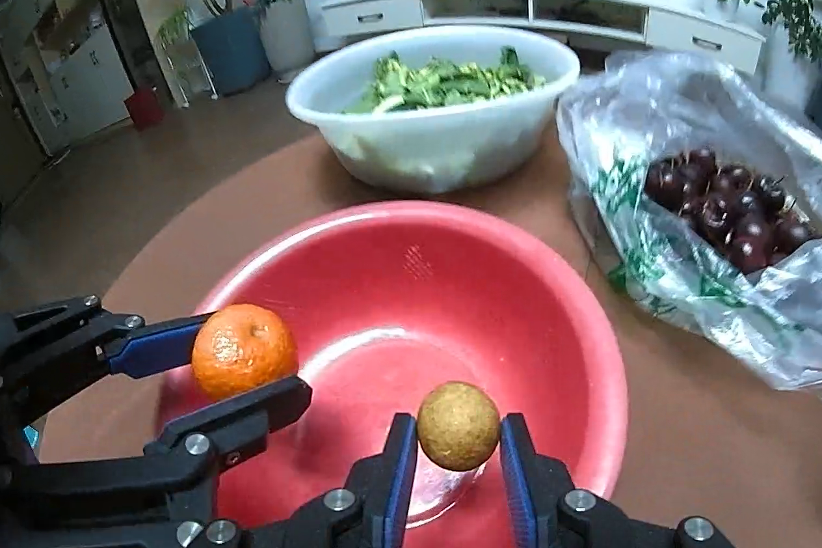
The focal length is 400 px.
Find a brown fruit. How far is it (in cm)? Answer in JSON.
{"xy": [456, 424], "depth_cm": 11.1}
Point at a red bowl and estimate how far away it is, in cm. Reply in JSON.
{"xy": [395, 300], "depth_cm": 21.4}
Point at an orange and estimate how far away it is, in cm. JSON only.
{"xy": [244, 347], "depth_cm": 11.9}
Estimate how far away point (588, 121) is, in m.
0.214
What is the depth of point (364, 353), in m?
0.210
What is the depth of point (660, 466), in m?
0.165
